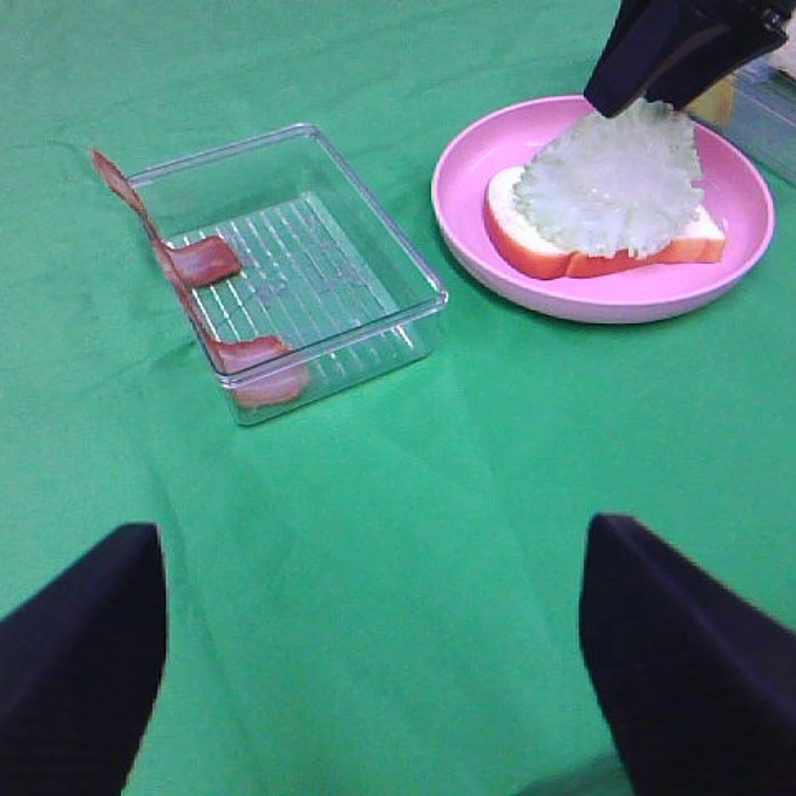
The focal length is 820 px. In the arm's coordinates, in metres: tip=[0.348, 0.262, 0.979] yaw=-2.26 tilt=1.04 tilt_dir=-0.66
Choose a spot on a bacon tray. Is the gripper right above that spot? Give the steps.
Bacon tray: pixel (398, 267)
Where the gripper would land: below the picture
Error right in the picture ≈ 0.012 m
Error up in the picture ≈ 0.294 m
Picture right, in the arm's axes = (cos(yaw), sin(yaw)) = (cos(-2.26), sin(-2.26)) = (-0.636, -0.772)
Picture up, in the arm's axes = (-sin(yaw), cos(yaw)) = (0.772, -0.636)
Move = error right × picture right + error up × picture up = 0.012 × (-0.636, -0.772) + 0.294 × (0.772, -0.636) = (0.219, -0.196) m
Target = tip + move = (0.348, 0.262) + (0.219, -0.196) = (0.567, 0.066) m
Distance to move = √(0.219² + (-0.196)²) = 0.294 m
Lined up (within 0.02 m)? 0.294 ≥ 0.02, so no
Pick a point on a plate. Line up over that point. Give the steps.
Plate: pixel (473, 249)
Where the gripper would land: below the picture
Error right in the picture ≈ 0.060 m
Error up in the picture ≈ 0.332 m
Picture right, in the arm's axes = (cos(yaw), sin(yaw)) = (cos(-2.26), sin(-2.26)) = (-0.636, -0.772)
Picture up, in the arm's axes = (-sin(yaw), cos(yaw)) = (0.772, -0.636)
Move = error right × picture right + error up × picture up = 0.060 × (-0.636, -0.772) + 0.332 × (0.772, -0.636) = (0.218, -0.257) m
Target = tip + move = (0.348, 0.262) + (0.218, -0.257) = (0.566, 0.005) m
Distance to move = √(0.218² + (-0.257)²) = 0.337 m
Lined up before moving (within 0.02 m)? 0.337 ≥ 0.02, so no
